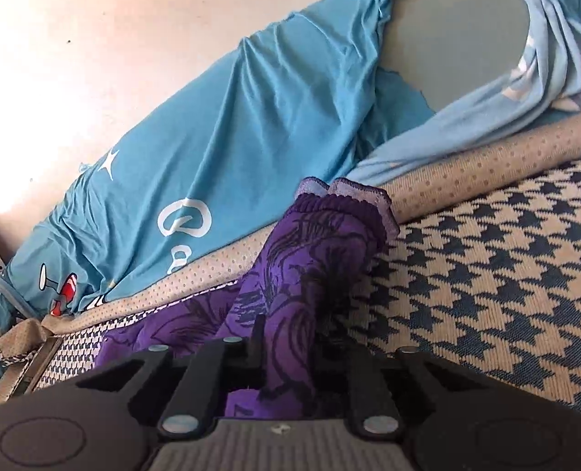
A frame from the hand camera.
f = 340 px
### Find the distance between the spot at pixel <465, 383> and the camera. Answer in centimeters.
The range from the camera to the spot at pixel <465, 383> is 6.8 centimeters.

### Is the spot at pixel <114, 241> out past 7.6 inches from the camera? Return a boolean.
true

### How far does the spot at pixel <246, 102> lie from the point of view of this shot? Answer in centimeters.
Relative to the camera, the spot at pixel <246, 102> sits at a depth of 27.4 centimeters.

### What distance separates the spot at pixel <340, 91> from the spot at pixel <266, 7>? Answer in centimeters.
The direct distance between the spot at pixel <340, 91> and the spot at pixel <266, 7> works out to 15.7 centimeters.

